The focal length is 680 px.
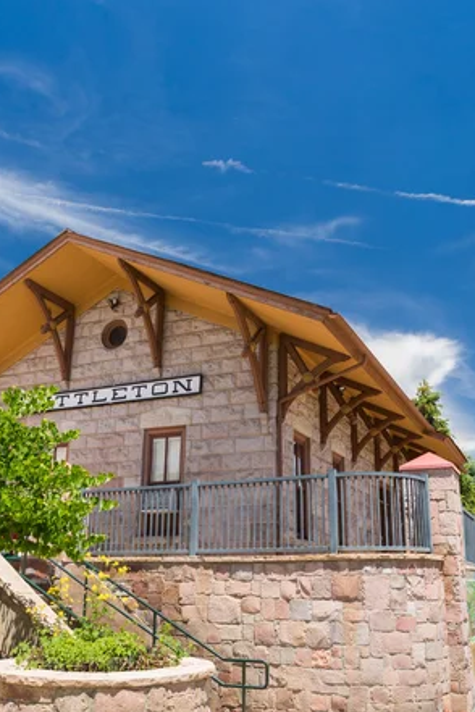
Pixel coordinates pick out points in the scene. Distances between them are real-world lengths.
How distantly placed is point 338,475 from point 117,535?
4226 mm

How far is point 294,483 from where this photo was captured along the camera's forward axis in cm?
1088

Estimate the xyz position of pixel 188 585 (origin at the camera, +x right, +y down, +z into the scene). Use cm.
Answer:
(-69, 320, 939)

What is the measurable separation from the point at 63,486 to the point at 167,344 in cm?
573

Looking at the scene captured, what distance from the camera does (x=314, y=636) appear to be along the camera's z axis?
8.34 metres

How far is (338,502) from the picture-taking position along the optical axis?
9332 mm

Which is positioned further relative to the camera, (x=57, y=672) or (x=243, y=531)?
(x=243, y=531)

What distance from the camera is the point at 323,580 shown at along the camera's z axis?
845cm

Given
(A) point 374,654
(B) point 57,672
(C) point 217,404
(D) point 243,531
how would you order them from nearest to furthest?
(B) point 57,672
(A) point 374,654
(D) point 243,531
(C) point 217,404

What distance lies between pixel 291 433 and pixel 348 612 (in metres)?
4.06

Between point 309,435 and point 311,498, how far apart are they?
347cm

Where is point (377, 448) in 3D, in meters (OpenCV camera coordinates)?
(3.52, 2.32, 17.04)

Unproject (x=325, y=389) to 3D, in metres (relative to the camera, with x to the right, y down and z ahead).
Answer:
(1.74, 0.67, 13.43)

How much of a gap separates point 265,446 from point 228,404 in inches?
42.9

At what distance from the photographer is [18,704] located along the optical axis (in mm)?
5127

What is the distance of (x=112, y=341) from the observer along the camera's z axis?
13.9 m

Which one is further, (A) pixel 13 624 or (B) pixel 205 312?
(B) pixel 205 312

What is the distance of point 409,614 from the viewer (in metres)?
8.10

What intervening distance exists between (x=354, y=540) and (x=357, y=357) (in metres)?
2.91

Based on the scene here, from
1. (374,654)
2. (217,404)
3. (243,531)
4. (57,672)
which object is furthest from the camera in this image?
(217,404)

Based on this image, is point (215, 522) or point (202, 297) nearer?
point (215, 522)

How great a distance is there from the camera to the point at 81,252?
13124 millimetres

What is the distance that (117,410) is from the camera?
13.2m
